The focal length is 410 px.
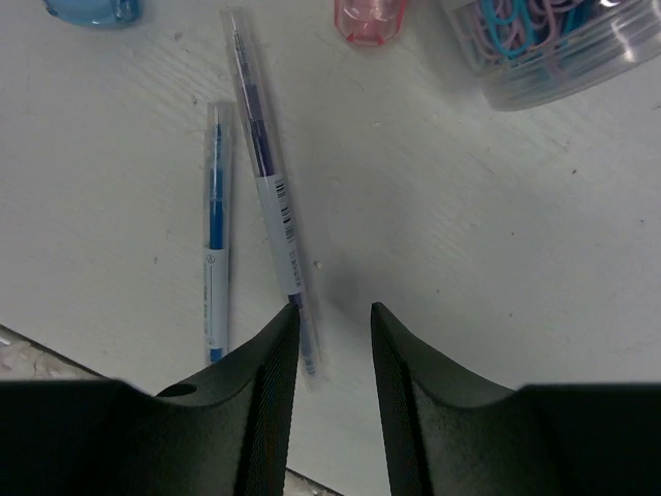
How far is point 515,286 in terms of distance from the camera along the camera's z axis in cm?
16.3

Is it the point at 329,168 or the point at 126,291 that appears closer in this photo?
the point at 329,168

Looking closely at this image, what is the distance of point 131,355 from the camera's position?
0.629 ft

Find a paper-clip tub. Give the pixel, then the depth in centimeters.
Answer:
(558, 52), 8.6 centimeters

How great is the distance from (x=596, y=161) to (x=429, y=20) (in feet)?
0.248

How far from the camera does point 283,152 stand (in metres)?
0.146

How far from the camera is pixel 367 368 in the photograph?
0.608 feet

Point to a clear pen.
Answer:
(266,187)

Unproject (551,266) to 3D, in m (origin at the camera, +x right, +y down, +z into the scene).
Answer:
(0.083, 0.005, 0.158)

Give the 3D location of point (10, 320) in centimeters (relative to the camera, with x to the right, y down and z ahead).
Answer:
(-15.3, 3.1, 18.7)

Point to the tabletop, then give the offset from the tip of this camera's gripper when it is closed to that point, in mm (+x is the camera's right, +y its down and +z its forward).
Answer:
[465,258], offset (51, -16, 10)

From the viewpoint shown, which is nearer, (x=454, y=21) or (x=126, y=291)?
(x=454, y=21)

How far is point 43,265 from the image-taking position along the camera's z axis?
17.3 cm

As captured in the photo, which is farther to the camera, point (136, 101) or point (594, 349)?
point (594, 349)

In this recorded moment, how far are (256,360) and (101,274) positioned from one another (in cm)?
11.8

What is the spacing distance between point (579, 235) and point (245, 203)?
5.02 inches

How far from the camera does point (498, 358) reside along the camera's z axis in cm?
17.8

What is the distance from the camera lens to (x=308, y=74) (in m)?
0.135

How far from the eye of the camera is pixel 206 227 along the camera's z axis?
0.528 ft

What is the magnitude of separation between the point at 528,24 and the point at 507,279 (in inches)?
3.96
